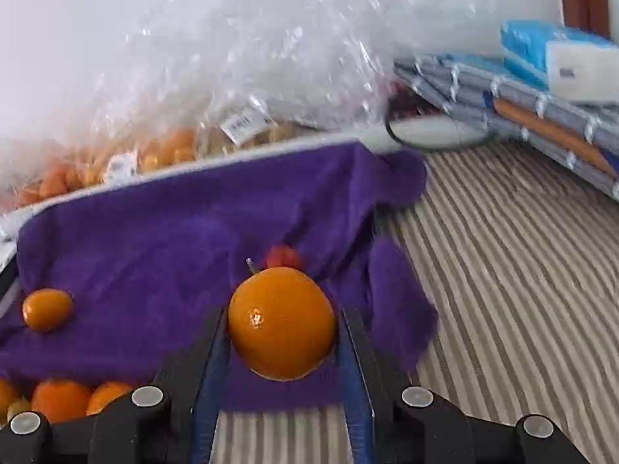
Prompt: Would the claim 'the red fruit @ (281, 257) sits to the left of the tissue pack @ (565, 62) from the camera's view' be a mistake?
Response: no

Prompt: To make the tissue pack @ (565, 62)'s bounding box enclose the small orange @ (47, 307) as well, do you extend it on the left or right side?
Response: left

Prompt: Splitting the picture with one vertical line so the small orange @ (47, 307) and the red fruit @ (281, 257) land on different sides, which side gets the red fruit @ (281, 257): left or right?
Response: right

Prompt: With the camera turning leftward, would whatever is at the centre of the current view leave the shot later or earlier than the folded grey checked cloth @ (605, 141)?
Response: later

